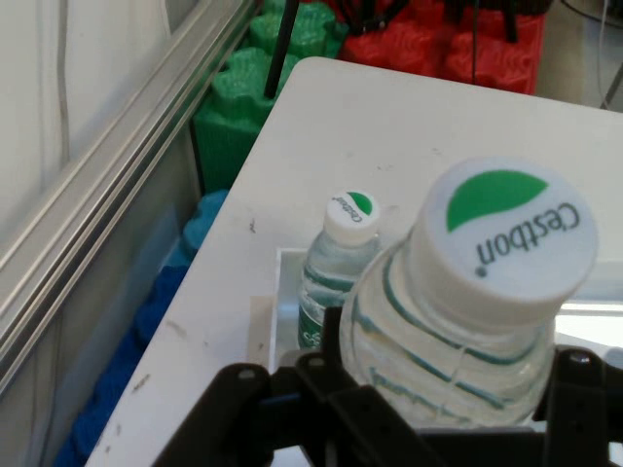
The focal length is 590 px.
how far away is the surface at (129, 108) from the camera in this shot
Reply in plain English. Answer: Close to 72.6 cm.
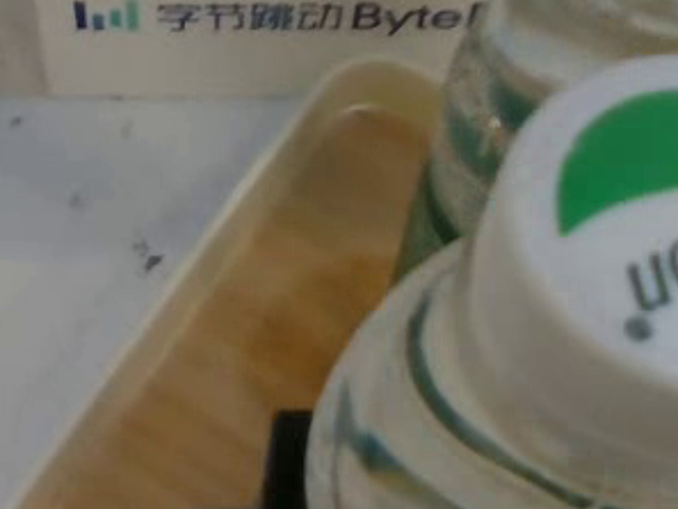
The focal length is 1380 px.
how far away is the tray at pixel (192, 373) from the camera in this shot
Reply in plain English. Answer: Close to 36.5 cm.
